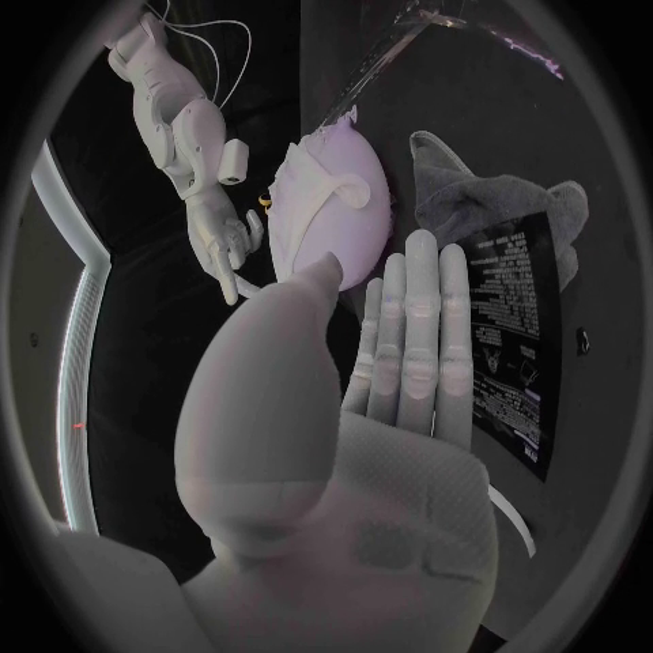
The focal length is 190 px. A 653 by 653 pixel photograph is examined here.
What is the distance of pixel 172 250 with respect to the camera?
888 millimetres

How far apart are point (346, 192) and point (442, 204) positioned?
0.085 metres

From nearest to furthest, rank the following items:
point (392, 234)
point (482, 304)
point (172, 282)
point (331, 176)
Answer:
point (482, 304), point (331, 176), point (392, 234), point (172, 282)

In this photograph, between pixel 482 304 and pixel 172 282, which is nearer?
pixel 482 304

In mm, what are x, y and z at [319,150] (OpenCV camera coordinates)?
(-8, -133, 143)

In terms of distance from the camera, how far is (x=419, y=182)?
0.140 meters

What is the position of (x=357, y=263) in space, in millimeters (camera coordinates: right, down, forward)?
(31, -55, 194)

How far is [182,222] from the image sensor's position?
3.079ft

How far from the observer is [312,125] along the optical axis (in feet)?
1.427

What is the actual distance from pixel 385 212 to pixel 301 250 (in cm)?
9.6

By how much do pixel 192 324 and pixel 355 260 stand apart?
0.874 metres

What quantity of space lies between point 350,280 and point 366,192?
0.290 ft

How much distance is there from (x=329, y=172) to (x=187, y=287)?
3.297ft

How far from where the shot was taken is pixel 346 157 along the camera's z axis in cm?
14.3

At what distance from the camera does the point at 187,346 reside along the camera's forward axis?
0.713m

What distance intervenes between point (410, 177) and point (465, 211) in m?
0.081

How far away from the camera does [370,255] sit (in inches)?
7.69

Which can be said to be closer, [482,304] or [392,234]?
[482,304]

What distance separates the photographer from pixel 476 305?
10.5 centimetres

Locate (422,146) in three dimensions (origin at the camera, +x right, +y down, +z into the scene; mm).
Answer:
(94, -145, 137)

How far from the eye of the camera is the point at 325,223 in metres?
0.163

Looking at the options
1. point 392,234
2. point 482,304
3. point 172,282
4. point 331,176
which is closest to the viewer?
point 482,304
